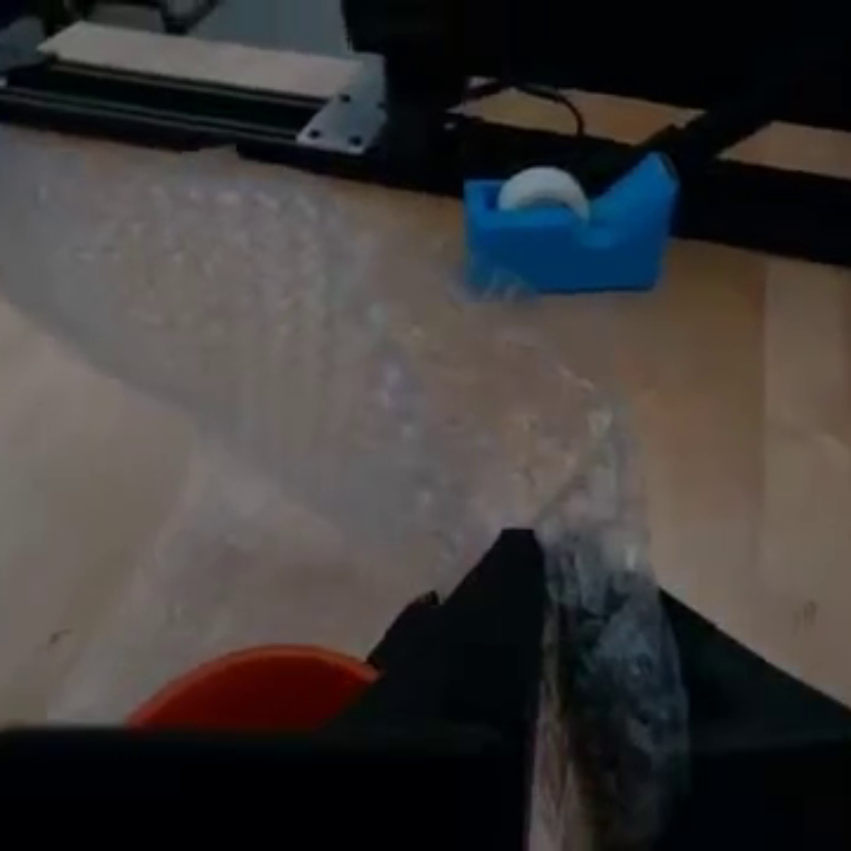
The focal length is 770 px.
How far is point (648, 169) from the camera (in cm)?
43.4
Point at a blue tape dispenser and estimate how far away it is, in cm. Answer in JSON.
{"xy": [554, 239], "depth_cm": 43.3}
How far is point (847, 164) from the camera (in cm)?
56.8
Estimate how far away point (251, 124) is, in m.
0.574
